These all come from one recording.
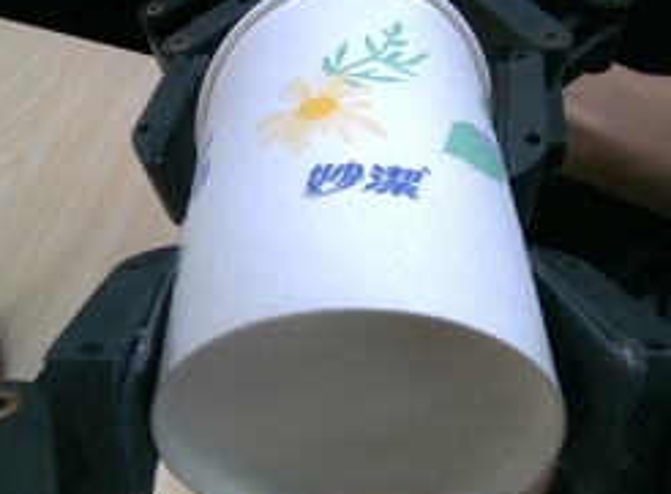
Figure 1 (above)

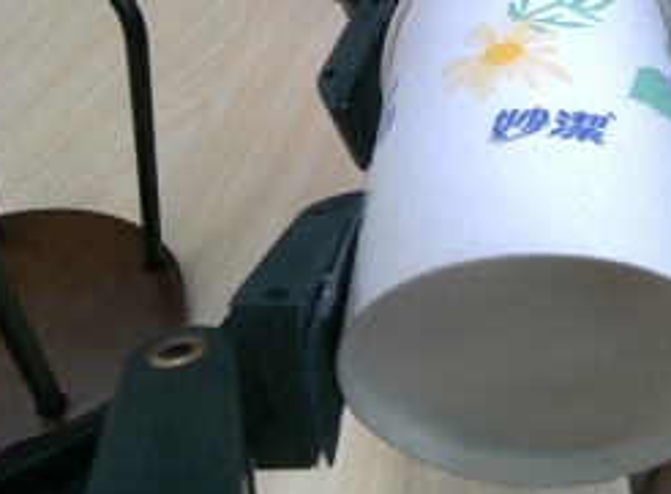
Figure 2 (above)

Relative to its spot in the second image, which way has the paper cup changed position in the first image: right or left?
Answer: Left.
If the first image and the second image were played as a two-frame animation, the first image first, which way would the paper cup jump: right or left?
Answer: Right.
